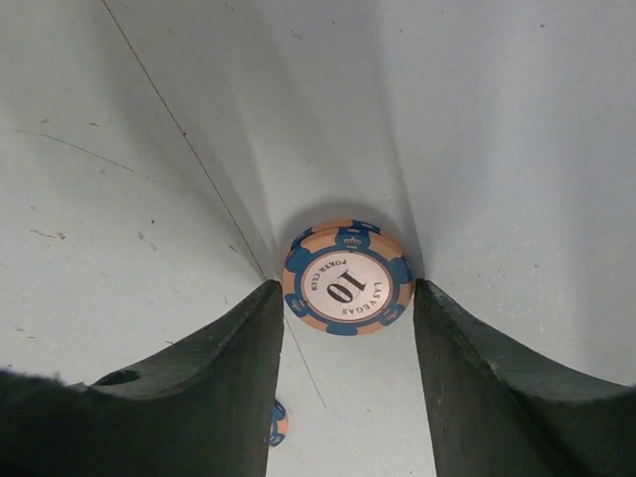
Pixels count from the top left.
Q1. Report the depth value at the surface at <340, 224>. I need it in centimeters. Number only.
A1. 13.8

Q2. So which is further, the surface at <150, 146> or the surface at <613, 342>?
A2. surface at <613, 342>

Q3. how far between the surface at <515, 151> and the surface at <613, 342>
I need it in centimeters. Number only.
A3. 8.3

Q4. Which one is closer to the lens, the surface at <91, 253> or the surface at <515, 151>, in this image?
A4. surface at <515, 151>

